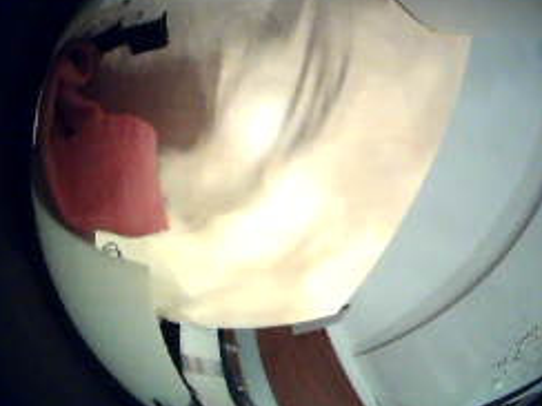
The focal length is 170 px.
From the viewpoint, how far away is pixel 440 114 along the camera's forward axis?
8.7 cm

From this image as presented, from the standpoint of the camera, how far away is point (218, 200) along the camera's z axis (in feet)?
0.45

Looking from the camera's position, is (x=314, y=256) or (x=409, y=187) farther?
(x=314, y=256)

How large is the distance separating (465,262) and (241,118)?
737 millimetres

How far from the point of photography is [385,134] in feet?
0.34

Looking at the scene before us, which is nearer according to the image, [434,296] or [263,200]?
[263,200]

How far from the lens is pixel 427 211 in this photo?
1.489ft

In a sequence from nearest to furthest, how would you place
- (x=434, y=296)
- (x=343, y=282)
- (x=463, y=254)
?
(x=343, y=282), (x=463, y=254), (x=434, y=296)

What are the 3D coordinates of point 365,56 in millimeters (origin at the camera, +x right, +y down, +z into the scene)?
(54, -95, 68)

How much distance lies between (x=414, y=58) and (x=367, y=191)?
5.02 inches

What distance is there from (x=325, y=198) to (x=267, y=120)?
8.1cm

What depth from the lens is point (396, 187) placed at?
5.50 inches

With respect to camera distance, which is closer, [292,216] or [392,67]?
[392,67]

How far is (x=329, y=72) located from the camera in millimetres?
78

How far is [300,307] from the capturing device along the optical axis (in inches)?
11.74

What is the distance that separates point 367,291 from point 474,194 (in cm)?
83.2

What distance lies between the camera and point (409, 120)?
95mm

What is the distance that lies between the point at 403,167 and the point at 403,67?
0.10 metres

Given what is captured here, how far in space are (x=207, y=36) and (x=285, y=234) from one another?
164 millimetres

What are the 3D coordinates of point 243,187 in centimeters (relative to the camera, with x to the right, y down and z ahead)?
(-2.1, -1.1, 12.9)

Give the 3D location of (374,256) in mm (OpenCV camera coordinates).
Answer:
(147, 89, 219)

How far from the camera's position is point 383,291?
2.425ft

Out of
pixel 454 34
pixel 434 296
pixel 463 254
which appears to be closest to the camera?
pixel 454 34
